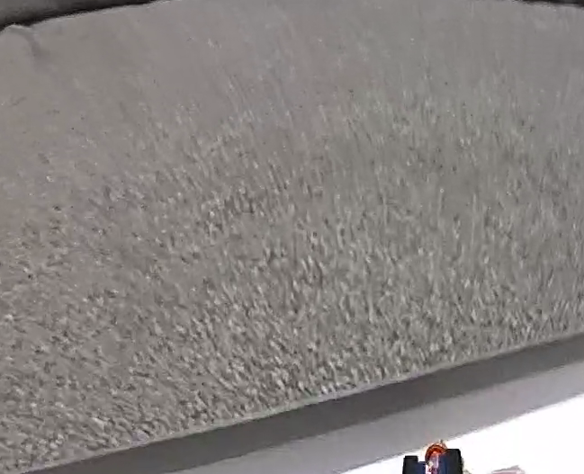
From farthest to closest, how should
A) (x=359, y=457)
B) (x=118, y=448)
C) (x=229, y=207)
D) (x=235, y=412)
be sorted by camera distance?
(x=229, y=207), (x=235, y=412), (x=359, y=457), (x=118, y=448)

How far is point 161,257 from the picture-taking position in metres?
0.229

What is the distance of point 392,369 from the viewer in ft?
0.601

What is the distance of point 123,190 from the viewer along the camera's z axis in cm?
26.7

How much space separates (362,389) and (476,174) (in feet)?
0.556

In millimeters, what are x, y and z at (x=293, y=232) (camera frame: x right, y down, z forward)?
(1, -2, 236)

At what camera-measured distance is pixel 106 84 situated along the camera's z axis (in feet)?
1.194

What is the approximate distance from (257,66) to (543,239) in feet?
0.744

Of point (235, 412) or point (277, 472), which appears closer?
point (277, 472)

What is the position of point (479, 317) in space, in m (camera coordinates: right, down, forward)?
(0.070, 0.030, 0.199)

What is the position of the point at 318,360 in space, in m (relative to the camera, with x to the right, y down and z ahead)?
(0.008, 0.042, 0.186)

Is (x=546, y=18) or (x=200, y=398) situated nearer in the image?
(x=200, y=398)

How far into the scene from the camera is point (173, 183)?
10.56 inches

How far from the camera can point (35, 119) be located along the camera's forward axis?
1.105 feet

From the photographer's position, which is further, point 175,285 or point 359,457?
point 175,285

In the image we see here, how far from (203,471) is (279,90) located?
0.253 meters

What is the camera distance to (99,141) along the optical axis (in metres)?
0.305

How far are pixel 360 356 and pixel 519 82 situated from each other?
26.6 centimetres

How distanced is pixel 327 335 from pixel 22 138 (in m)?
0.247

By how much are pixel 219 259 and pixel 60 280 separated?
7.1 cm

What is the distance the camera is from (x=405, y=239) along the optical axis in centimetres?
23.2

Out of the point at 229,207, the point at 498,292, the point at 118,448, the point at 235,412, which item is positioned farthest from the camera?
the point at 229,207

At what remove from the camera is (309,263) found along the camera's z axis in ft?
0.727
